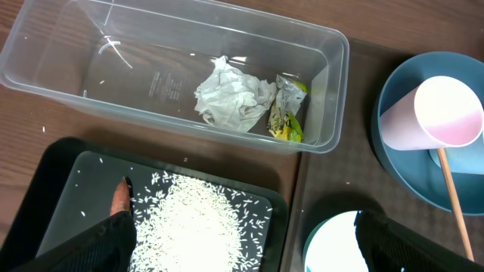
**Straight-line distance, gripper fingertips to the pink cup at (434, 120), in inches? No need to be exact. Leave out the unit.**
11

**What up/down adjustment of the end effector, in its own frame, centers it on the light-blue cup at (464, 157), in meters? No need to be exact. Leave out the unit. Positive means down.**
0.07

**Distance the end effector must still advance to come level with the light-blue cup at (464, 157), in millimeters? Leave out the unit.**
171

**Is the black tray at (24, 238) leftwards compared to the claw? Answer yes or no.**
yes

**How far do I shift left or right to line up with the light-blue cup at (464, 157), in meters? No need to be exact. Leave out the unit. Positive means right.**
0.25

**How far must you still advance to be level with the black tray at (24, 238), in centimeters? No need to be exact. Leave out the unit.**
11

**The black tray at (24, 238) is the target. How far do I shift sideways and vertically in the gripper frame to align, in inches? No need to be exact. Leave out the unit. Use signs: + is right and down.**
[-9, 5]

